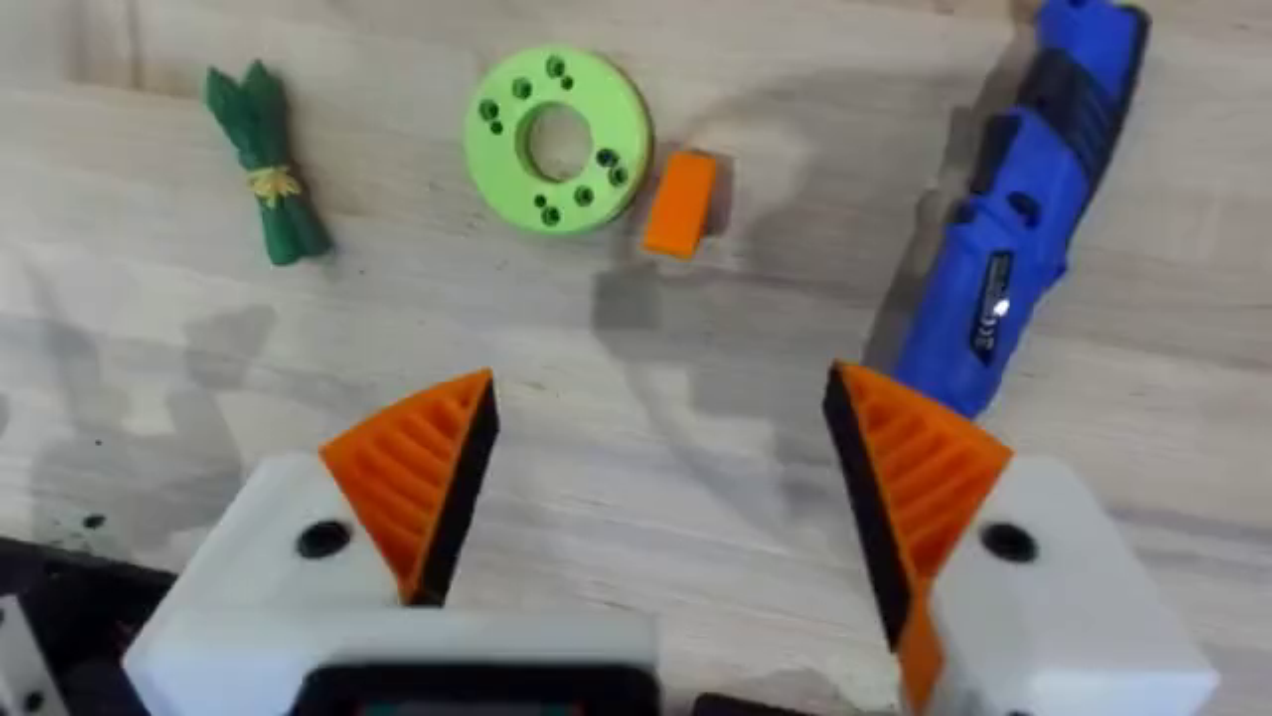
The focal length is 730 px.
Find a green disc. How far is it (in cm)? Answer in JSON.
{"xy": [549, 76], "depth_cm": 33.9}
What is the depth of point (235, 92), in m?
0.355
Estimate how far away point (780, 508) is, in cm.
39.7
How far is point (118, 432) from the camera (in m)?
0.437
